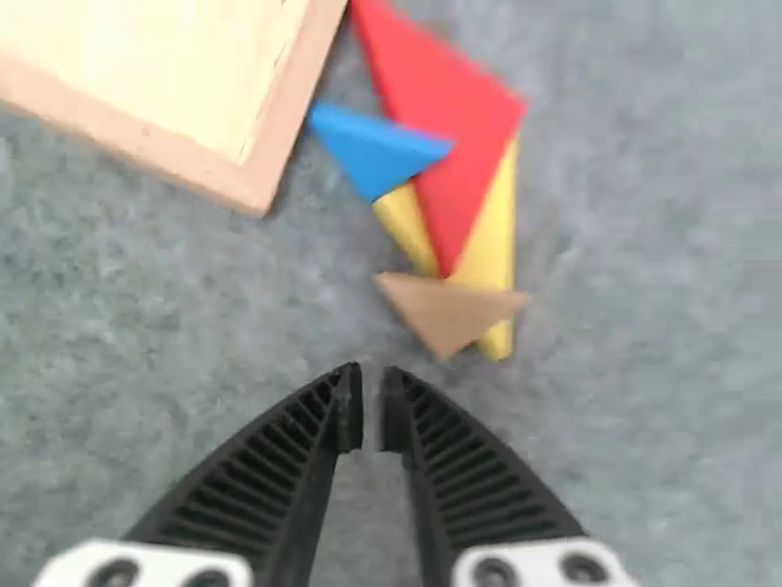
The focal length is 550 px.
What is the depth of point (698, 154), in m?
0.26
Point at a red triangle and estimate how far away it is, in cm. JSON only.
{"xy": [435, 97], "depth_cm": 17.6}
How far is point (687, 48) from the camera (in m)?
0.26
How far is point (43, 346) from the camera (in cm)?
13.9
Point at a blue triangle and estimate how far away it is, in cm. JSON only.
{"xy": [367, 149], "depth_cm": 16.5}
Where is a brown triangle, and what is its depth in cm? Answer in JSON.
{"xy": [445, 312], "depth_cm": 17.6}
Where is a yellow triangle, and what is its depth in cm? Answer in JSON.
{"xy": [494, 245], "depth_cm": 18.8}
